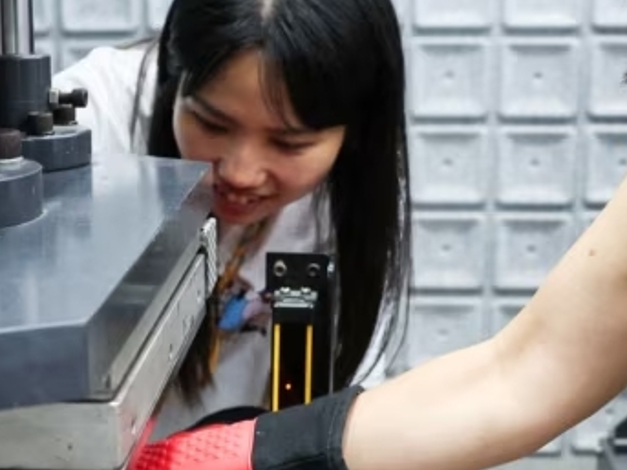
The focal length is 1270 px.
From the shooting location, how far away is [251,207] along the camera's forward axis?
1.34m

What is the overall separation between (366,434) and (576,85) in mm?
1541

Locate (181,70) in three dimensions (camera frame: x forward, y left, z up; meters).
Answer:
(1.32, 0.14, 0.17)

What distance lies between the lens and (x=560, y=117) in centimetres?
227

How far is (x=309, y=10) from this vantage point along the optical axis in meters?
1.27

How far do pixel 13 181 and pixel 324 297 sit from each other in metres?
0.49

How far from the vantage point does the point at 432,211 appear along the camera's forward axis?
2.33 m

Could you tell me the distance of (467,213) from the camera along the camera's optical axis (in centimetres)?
232

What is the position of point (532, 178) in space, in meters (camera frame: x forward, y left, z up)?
(2.30, -0.40, 0.10)

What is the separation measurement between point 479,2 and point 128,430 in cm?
184

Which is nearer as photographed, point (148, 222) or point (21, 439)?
point (21, 439)

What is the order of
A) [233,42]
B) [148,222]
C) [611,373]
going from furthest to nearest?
[233,42]
[611,373]
[148,222]

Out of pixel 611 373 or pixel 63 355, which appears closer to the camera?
pixel 63 355

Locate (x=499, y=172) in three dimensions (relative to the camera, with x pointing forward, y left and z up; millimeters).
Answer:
(2300, -339, 112)

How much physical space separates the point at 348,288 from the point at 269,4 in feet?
1.07

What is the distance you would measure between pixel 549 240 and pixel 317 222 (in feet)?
3.26

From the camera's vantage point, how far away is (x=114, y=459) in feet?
1.58

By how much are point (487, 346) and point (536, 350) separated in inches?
1.7

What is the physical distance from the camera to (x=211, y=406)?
1.44 metres

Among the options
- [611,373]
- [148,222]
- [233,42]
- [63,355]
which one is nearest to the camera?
[63,355]

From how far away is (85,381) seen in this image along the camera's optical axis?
0.44 meters

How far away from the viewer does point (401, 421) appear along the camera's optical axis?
850 mm
